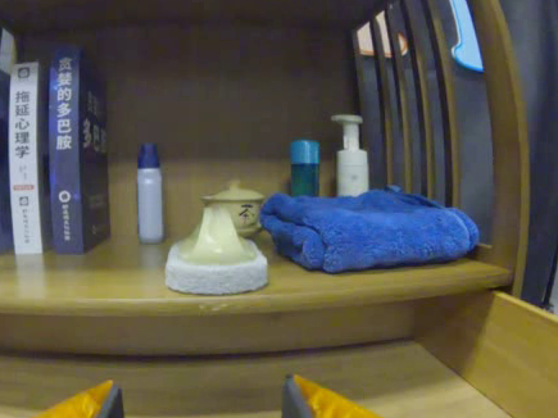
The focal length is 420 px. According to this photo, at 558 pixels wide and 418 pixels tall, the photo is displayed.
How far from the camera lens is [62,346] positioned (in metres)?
0.365

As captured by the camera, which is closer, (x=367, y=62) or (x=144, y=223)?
(x=144, y=223)

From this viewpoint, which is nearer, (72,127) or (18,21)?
(72,127)

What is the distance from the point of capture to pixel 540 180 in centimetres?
88.6

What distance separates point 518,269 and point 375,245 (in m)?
0.138

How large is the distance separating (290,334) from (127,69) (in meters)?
0.484

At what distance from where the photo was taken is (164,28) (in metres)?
0.584

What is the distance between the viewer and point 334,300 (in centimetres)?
28.7

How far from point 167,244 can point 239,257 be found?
227mm

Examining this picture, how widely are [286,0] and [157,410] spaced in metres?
0.577

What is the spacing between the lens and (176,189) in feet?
1.980

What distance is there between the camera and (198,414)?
0.296 m

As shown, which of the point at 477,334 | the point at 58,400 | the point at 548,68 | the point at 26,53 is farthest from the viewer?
the point at 548,68

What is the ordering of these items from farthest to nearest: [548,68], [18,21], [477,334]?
[548,68]
[18,21]
[477,334]

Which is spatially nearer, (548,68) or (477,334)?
(477,334)

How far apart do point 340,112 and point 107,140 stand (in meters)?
0.365

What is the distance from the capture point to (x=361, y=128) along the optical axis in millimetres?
625

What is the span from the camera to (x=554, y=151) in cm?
89.0

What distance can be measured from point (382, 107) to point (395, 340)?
0.353 m

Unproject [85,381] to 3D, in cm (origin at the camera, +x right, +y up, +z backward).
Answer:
(-17.5, -18.5, -32.9)

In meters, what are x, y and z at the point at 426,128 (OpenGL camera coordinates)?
(0.175, 0.107, -0.465)

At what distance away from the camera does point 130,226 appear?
587 mm

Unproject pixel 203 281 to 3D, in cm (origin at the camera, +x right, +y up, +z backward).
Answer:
(-5.0, -5.5, -27.3)
